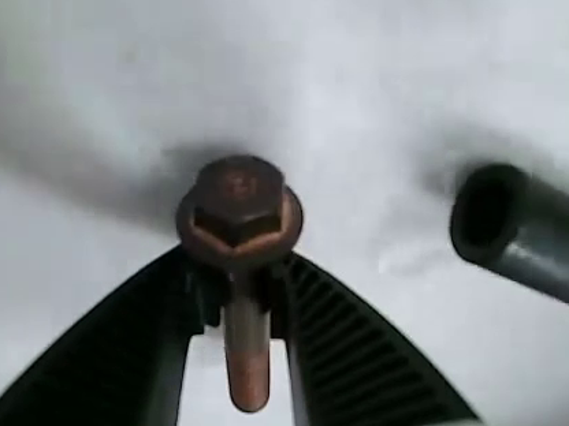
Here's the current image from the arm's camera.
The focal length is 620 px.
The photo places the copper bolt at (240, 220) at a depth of 0.11 m.
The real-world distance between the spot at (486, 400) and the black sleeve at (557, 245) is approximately 0.09 m.
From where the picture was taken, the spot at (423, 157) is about 0.13 m away.
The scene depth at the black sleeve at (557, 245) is 0.13 m.
